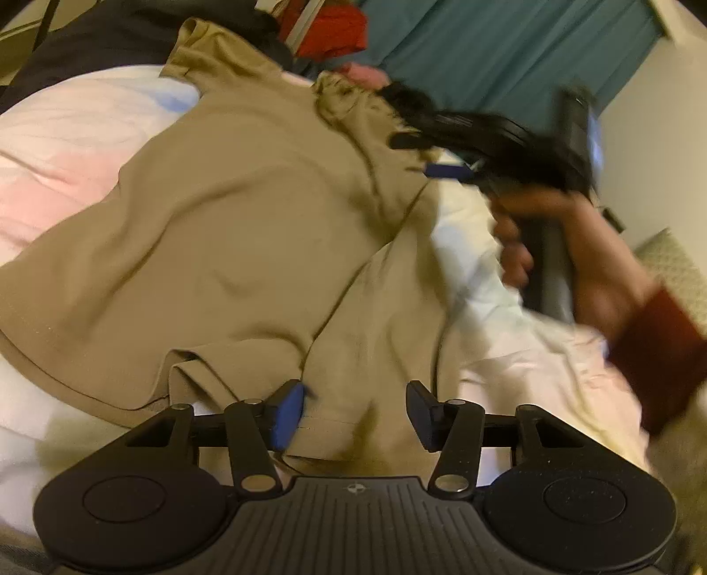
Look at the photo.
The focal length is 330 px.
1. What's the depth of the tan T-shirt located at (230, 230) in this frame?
The camera is 0.222 m from the tan T-shirt located at (230, 230).
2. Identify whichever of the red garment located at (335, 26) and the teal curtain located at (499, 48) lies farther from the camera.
The teal curtain sits farther back.
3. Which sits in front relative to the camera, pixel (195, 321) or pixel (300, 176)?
It looks like pixel (195, 321) is nearer.
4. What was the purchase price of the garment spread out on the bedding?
The price of the garment cannot be determined from the photo.
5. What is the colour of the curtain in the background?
The curtain is teal.
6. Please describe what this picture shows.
A tan garment lies spread over pale, multicoloured bedding, with a black gripper in the foreground, a hand holding a black device on the right, and a curtain behind.
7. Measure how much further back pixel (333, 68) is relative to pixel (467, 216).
I'd say 0.651 m.
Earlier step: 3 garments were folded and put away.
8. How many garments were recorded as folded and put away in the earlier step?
3 garments.
